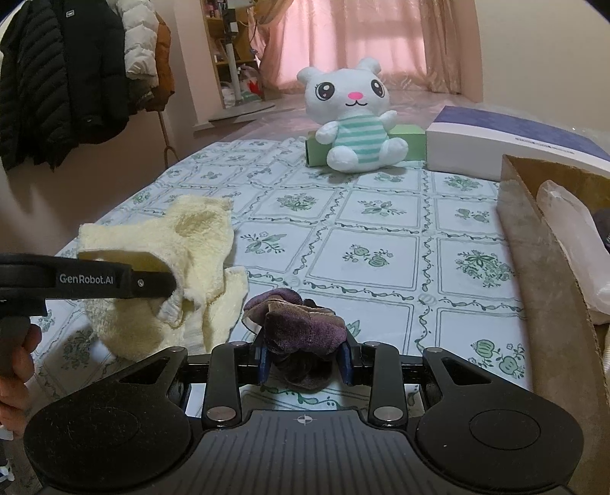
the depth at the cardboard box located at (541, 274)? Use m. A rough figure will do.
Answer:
About 0.13 m.
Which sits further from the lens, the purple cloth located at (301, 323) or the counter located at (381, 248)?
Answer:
The counter is the more distant one.
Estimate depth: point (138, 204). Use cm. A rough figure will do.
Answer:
Roughly 40 cm from the viewpoint.
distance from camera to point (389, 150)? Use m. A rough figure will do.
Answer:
Depth: 0.34 m.
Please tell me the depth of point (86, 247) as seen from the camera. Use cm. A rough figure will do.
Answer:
It's 16 cm away.
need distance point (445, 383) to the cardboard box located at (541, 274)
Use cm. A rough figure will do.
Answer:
They're about 12 cm apart.
